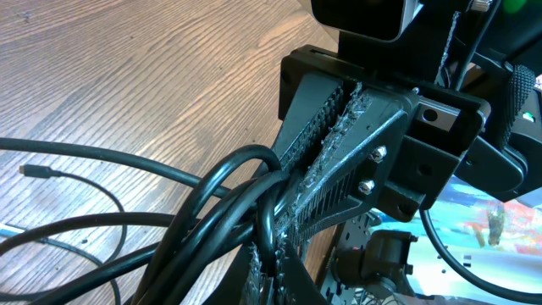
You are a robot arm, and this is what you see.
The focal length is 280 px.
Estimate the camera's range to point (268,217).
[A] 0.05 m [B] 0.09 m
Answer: B
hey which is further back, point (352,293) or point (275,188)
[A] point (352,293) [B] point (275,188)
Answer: A
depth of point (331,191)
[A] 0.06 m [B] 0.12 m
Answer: B
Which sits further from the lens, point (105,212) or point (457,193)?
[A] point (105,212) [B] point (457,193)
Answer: B
